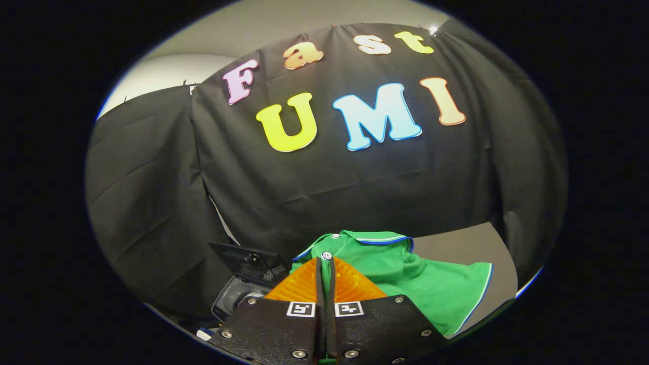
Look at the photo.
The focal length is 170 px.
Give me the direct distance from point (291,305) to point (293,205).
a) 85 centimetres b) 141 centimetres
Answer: a) 85 centimetres
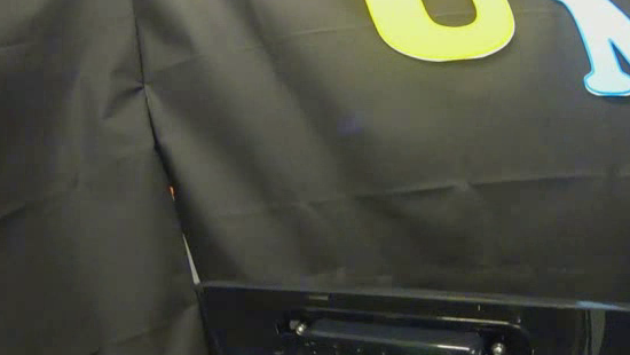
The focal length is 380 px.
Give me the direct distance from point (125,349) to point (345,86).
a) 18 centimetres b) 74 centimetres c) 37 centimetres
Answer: b) 74 centimetres
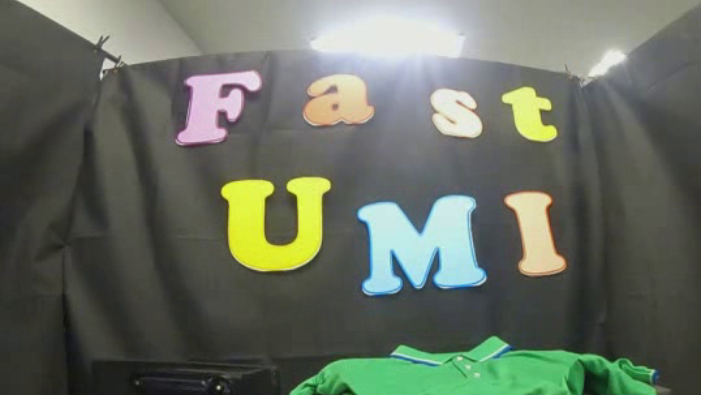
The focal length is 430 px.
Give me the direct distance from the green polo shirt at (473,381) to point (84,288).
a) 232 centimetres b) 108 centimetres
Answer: b) 108 centimetres
